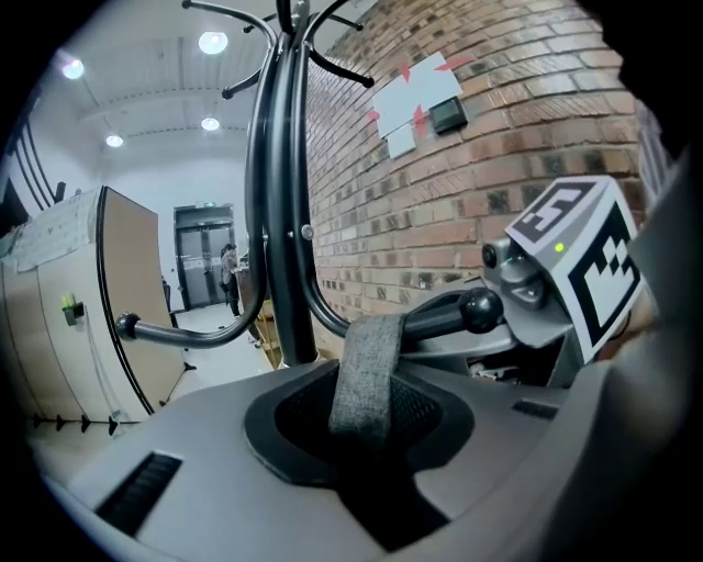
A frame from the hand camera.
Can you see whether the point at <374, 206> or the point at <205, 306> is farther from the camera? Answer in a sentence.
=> The point at <205, 306> lies farther out.
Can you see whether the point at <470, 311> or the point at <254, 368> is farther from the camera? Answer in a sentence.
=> The point at <254, 368> lies farther out.
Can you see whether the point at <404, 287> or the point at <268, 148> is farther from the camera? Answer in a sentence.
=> The point at <404, 287> lies farther out.
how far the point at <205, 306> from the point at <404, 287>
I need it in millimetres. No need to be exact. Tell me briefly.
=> Straight line: 4707 mm.
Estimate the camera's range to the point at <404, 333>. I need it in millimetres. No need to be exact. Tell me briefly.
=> Around 96 mm.
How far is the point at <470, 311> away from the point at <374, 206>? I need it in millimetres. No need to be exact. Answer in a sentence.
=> They're about 542 mm apart.
